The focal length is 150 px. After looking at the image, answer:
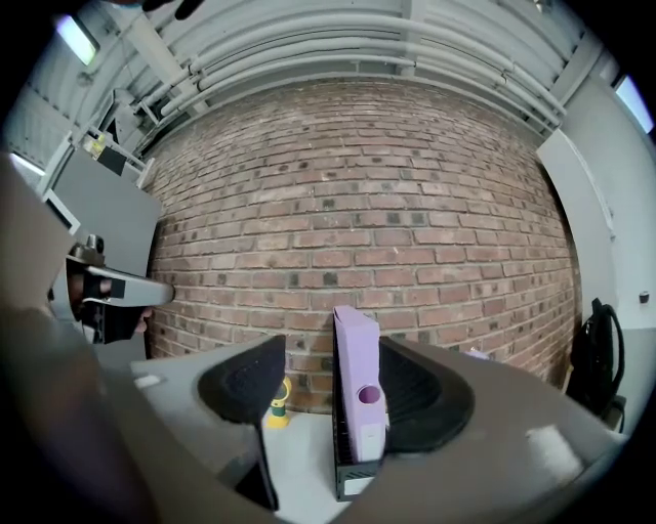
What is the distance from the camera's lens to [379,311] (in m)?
0.397

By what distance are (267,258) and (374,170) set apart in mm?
470

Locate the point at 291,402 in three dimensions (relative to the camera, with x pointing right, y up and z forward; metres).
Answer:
(-0.108, -0.426, 0.362)

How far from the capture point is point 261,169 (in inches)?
21.28

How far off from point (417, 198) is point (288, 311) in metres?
0.543

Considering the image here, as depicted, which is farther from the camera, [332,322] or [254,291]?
[254,291]

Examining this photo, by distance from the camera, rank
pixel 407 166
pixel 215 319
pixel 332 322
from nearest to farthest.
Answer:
pixel 332 322
pixel 215 319
pixel 407 166

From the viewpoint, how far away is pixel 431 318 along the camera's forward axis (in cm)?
37.7

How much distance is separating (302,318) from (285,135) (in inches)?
29.77

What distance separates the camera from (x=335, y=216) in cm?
46.4

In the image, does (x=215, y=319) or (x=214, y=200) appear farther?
(x=214, y=200)

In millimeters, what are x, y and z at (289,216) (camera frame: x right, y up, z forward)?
(-122, 145, 481)

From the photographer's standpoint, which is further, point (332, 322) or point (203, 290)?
point (203, 290)

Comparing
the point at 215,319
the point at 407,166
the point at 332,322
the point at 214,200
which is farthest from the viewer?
the point at 214,200

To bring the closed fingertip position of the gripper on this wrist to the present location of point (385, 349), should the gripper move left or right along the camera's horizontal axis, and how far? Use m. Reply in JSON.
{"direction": "right", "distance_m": 0.041}

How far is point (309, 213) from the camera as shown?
0.478 metres

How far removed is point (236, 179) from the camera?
54.7cm

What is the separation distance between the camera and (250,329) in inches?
16.61

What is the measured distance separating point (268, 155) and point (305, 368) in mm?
797

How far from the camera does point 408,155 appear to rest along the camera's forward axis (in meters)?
0.491

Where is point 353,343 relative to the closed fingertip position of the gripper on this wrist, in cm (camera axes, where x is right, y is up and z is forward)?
(3.5, -3.6, 4.8)

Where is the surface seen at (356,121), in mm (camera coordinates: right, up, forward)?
(131, 638, 556)

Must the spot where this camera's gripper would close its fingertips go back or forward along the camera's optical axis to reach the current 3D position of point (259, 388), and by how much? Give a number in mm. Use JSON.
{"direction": "back", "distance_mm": 44}

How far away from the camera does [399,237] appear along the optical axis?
1.416 ft

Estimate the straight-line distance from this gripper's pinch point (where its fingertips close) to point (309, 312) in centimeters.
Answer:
32.4

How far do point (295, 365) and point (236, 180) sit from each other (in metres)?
0.713

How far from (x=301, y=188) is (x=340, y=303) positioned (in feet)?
1.291
